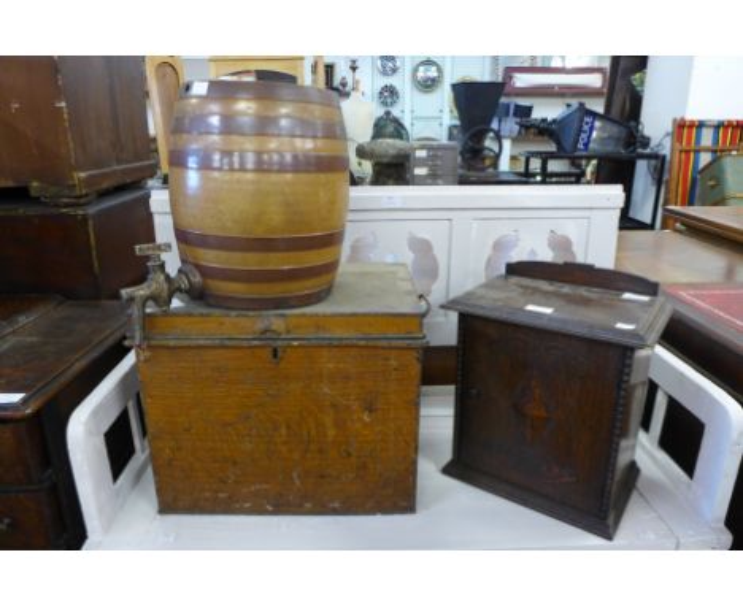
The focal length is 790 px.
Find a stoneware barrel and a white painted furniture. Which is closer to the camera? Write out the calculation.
Stoneware barrel: at (259, 191), depth ≈ 122.4 cm
White painted furniture: at (451, 500), depth ≈ 148.6 cm
Depths: 122.4 < 148.6
Closer to the camera: stoneware barrel
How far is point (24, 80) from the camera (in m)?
1.51
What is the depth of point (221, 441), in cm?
136.8
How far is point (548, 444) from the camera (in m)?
1.41
